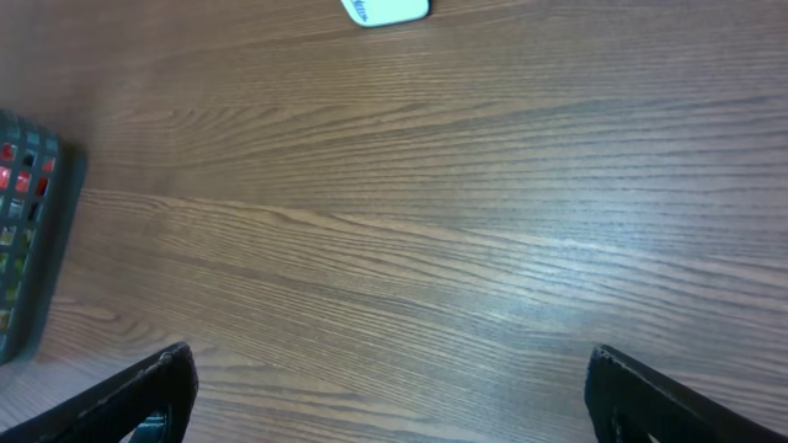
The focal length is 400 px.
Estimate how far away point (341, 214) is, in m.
0.409
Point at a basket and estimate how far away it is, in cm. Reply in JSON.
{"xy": [42, 165], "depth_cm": 54.9}
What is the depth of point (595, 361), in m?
0.091
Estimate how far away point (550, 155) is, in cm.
33.6
